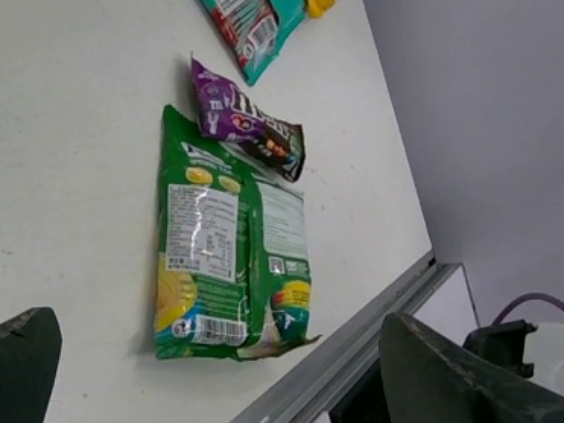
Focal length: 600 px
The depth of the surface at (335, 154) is 59 centimeters.
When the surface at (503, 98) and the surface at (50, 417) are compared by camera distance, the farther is the surface at (503, 98).
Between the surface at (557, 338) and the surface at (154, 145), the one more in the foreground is the surface at (154, 145).
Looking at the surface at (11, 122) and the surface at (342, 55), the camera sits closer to the surface at (11, 122).
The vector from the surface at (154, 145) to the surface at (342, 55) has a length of 32 centimeters.
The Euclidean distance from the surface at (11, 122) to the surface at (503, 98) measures 60 centimeters.
